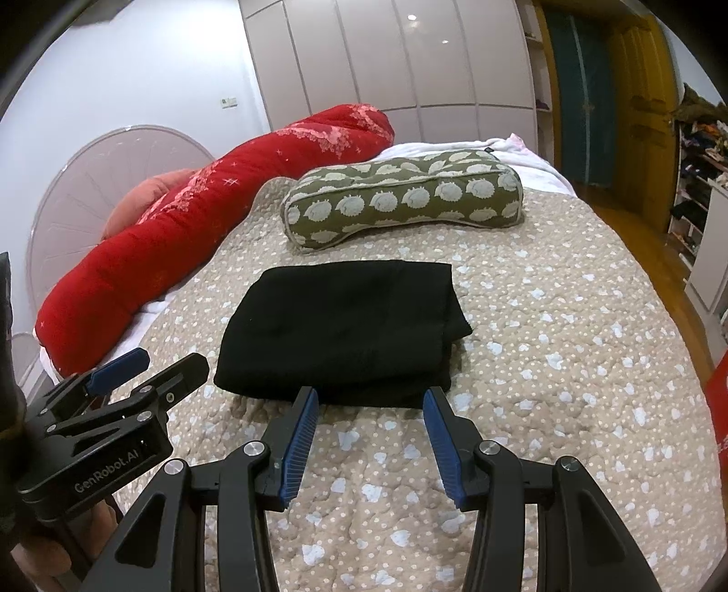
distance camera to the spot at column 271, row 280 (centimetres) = 28
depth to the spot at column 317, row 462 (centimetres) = 20
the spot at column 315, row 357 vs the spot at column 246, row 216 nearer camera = spot at column 315, row 357
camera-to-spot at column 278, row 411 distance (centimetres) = 24
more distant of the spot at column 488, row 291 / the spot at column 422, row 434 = spot at column 488, row 291
